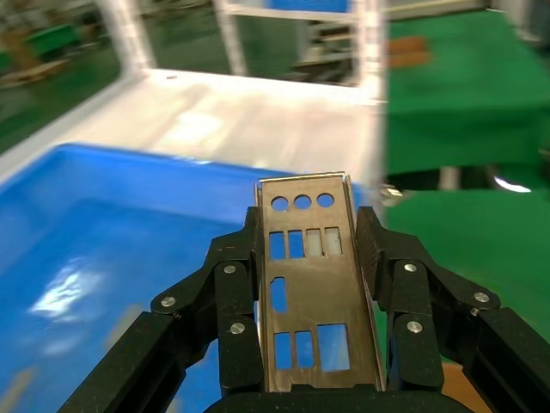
**How far off is the surface at column 402, row 116 from whoever took this picture (m)? Number only.**
1.304

**Taking depth into account, what's the distance between the surface at column 402, row 116 and the surface at column 253, row 151 (m)? Number only.**
0.902

**Next: the surface at column 497, row 167 or the surface at column 253, row 151, which is closer to the camera?**
surface at column 253, row 151

**what depth is the surface at column 158, row 254 at
(Unit: m) Number only.**
0.432

**Order the surface at column 326, row 219 and the surface at column 414, row 214 by distance to the camera: which is closest?**
surface at column 326, row 219

**distance camera the surface at column 467, row 114
(Unit: m) Number only.**
1.254

